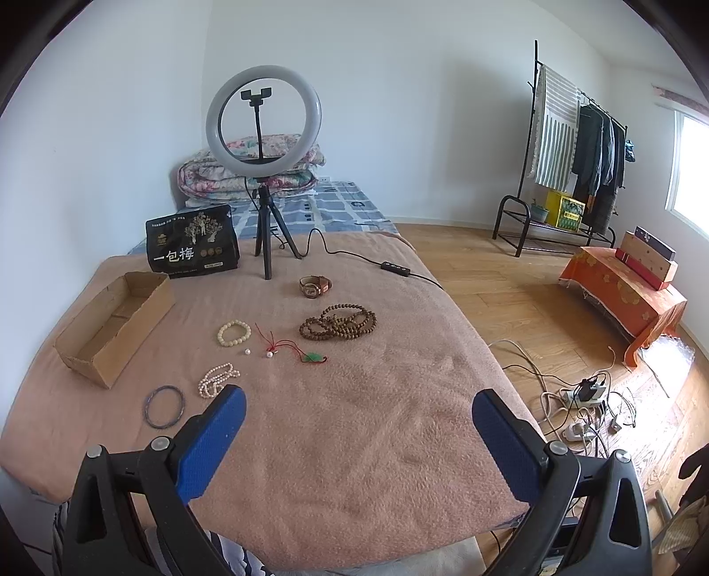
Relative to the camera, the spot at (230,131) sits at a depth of 1.33 m.
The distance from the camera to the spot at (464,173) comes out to 1.78 m.
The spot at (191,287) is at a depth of 0.53 m.
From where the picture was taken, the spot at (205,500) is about 0.20 m away.
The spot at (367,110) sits 1.44 m from the camera.
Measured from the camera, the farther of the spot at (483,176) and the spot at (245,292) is the spot at (483,176).
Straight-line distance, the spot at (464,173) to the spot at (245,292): 1.92 m.
